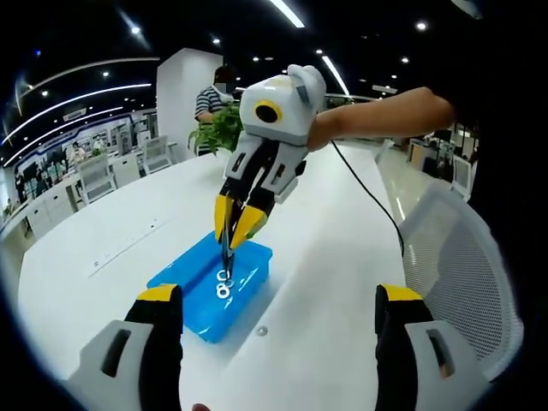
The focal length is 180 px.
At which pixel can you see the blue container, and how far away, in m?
(193,300), 0.230 m

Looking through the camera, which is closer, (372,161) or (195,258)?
(195,258)

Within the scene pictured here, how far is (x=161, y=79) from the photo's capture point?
7.443ft

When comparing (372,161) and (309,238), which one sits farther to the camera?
(372,161)

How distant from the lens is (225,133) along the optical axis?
0.622m

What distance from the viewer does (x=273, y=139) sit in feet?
0.631

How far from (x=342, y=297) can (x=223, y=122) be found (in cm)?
67.2

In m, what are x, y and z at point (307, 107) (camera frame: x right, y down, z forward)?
(0.030, -0.098, 0.159)

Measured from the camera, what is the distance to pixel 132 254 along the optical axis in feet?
0.986

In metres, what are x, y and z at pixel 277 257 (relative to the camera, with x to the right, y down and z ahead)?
(0.000, 0.095, 0.330)

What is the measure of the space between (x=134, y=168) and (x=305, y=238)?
252.8cm

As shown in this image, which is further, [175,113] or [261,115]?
[175,113]

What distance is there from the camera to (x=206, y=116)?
48.43 inches

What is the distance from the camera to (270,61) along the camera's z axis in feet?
10.957

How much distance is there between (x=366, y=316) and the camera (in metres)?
0.204

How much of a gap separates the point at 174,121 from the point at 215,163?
97.62 inches

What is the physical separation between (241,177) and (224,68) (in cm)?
174.1

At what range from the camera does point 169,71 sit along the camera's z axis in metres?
2.161
